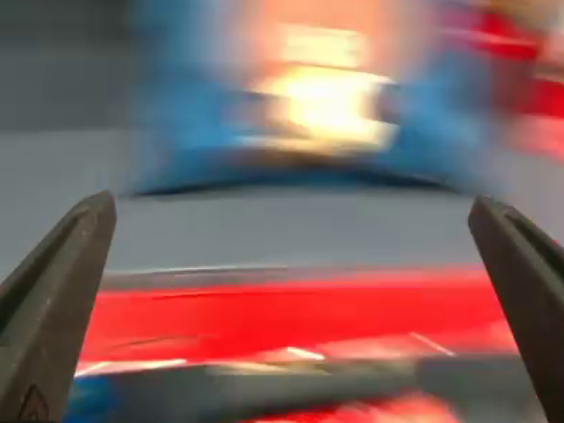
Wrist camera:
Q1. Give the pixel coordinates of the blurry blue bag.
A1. <308, 82>

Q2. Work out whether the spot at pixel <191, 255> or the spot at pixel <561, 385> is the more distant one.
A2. spot at pixel <191, 255>

